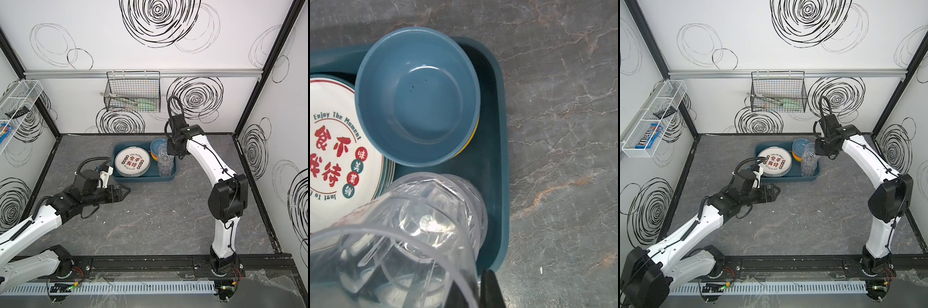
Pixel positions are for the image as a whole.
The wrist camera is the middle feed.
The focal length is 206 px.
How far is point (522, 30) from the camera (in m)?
0.282
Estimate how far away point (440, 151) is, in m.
0.202
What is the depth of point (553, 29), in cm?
27.7
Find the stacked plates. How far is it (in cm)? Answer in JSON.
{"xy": [313, 147], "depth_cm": 28.4}
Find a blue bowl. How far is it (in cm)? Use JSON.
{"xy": [421, 98], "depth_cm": 22.6}
